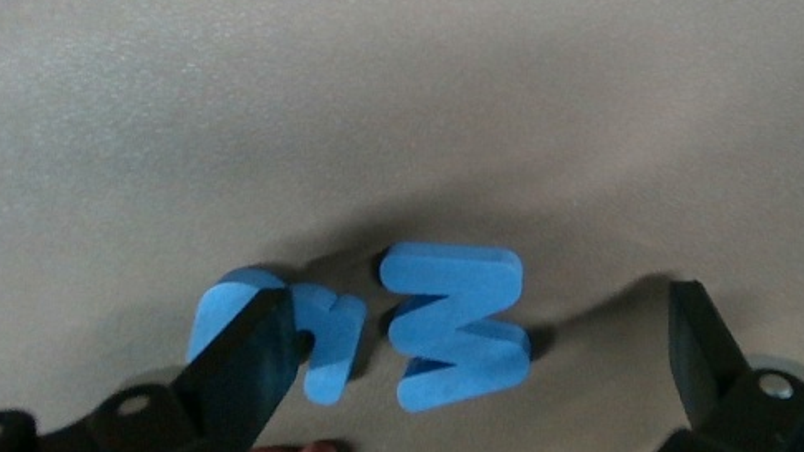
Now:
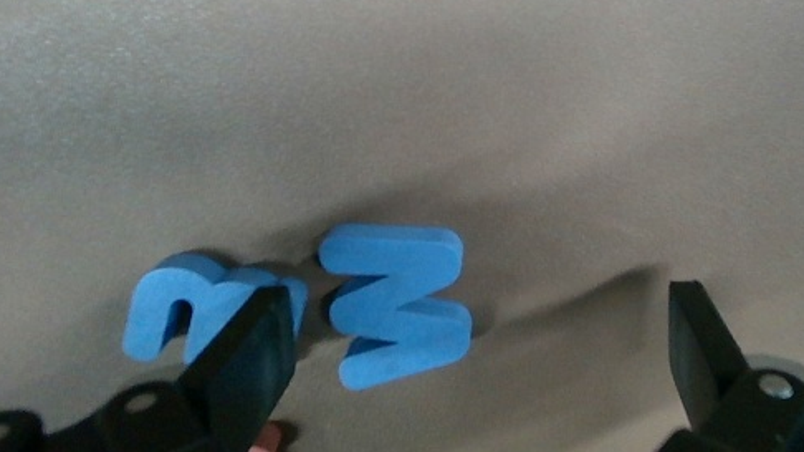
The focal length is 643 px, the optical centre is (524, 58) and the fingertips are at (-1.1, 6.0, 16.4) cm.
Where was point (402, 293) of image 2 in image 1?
[462, 314]
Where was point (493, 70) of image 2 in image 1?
[555, 88]
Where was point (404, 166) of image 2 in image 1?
[464, 184]
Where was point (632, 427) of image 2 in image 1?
out of view
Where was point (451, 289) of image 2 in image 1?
[511, 310]
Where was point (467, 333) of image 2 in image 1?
[526, 357]
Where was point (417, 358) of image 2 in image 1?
[476, 381]
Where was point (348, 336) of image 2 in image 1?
[406, 357]
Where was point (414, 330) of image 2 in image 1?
[473, 352]
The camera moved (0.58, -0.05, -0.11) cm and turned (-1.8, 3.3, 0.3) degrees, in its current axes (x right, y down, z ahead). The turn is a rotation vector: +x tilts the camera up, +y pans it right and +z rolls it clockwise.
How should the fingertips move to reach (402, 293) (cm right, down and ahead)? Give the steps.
In image 1: (462, 314)
Lens distortion: small
Corrected for the turn = (462, 314) rotated by (1.8, -3.3, -0.3) degrees = (427, 293)
Disparity in x = 427 − 402 = 25 px
Pixels from centre = 427 − 524 = -97 px
Depth = (focal length × move right − pixels from centre × move ahead) / disparity = (643 × 0.58 − (-97) × (-0.11)) / 25 = (372.94 − 10.67) / 25 = 362.27 / 25 = 14.5 cm
Right of the camera = (x − centre x) × depth / focal length = (402 − 524) × 14.5 / 643 = -2.8 cm
Down from the camera = (y − centre y) × depth / focal length = (293 − 58) × 14.5 / 643 = 5.3 cm
From the fingertips = (right, down, depth) − fingertips = (-2.8, 5.3, 14.5) − (-1.1, 6.0, 16.4) = (-1.7, -0.7, -1.9) cm
Between the fingers? yes
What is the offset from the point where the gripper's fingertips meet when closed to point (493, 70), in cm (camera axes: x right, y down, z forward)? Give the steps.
In image 1: (555, 88)
Lens distortion: small
Corrected for the turn = (555, 88) rotated by (1.8, -3.3, -0.3) degrees = (518, 68)
Disparity in x = 518 − 493 = 25 px
Pixels from centre = 518 − 524 = -6 px
Depth = (focal length × move right − pixels from centre × move ahead) / disparity = (643 × 0.58 − (-6) × (-0.11)) / 25 = (372.94 − 0.66) / 25 = 372.28 / 25 = 14.9 cm
Right of the camera = (x − centre x) × depth / focal length = (493 − 524) × 14.9 / 643 = -0.7 cm
Down from the camera = (y − centre y) × depth / focal length = (70 − 58) × 14.9 / 643 = 0.3 cm
From the fingertips = (right, down, depth) − fingertips = (-0.7, 0.3, 14.9) − (-1.1, 6.0, 16.4) = (0.4, -5.7, -1.5) cm
Between the fingers? no
